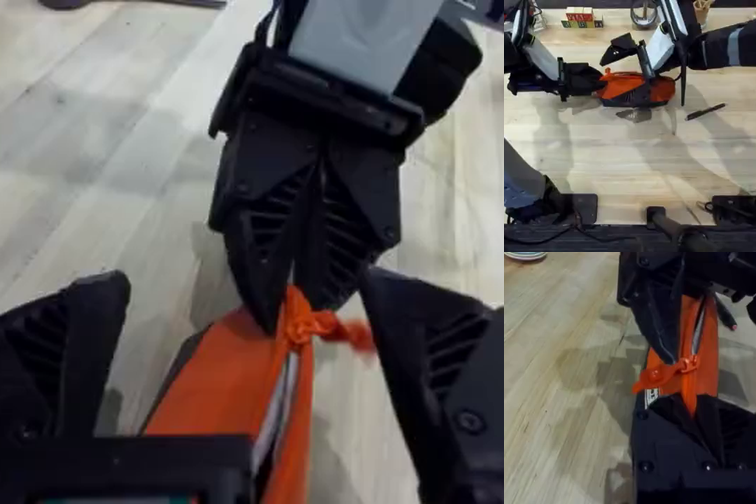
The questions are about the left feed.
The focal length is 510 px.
- From this vantage point, how far off is the spot at pixel 283,140? (in cm)
- 24.3cm
- Does the gap between the lens and the spot at pixel 379,293 exceed 20cm?
- nope
- Which has more distance from the camera: the spot at pixel 353,278 or the spot at pixel 143,314?
- the spot at pixel 143,314
- Distance of the spot at pixel 87,327 from the lens? (in cm)
- 15.6cm
- Camera distance of the spot at pixel 314,426? (in cm)
- 28.7cm
- For this image, determine the depth of the spot at pixel 357,207. (in cm)
- 24.2cm
